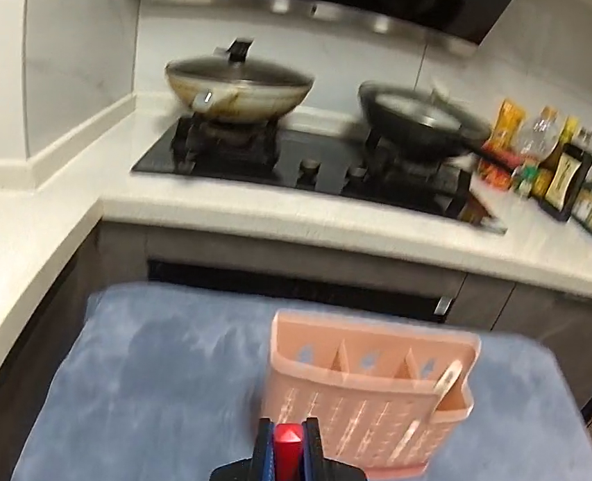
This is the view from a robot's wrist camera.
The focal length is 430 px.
Can you see whether the pink basket at 366,403 or the blue mat at 148,368 is farther from the camera?
Options: the pink basket | the blue mat
-> the blue mat
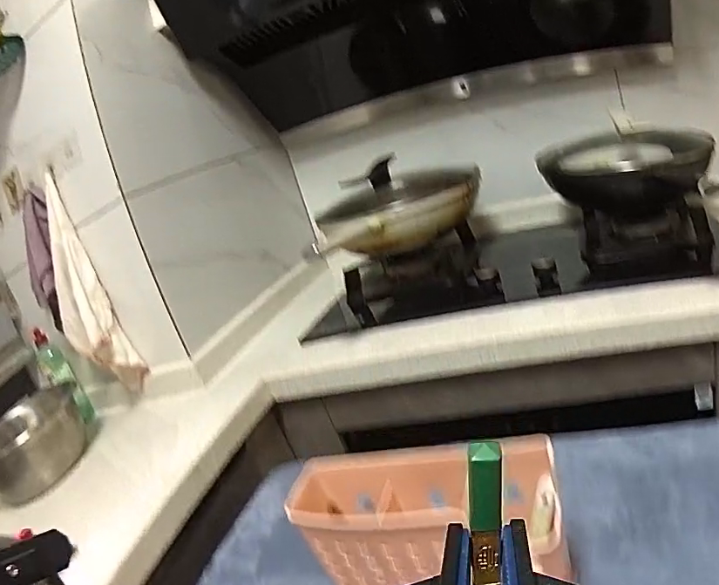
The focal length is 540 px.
Can you see whether the spot at 632,138 or the spot at 650,448 is farther from the camera?
Options: the spot at 650,448 | the spot at 632,138
-> the spot at 632,138
